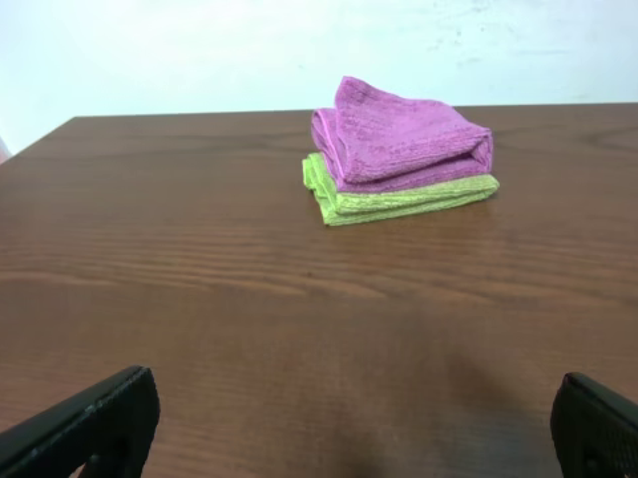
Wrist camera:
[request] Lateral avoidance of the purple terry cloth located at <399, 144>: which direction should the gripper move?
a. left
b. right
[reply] a
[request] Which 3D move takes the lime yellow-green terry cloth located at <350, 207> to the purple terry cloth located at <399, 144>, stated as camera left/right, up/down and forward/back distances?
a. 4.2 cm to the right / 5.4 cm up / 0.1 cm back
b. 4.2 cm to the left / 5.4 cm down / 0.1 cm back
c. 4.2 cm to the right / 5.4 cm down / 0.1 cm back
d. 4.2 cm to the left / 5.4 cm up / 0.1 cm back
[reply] a
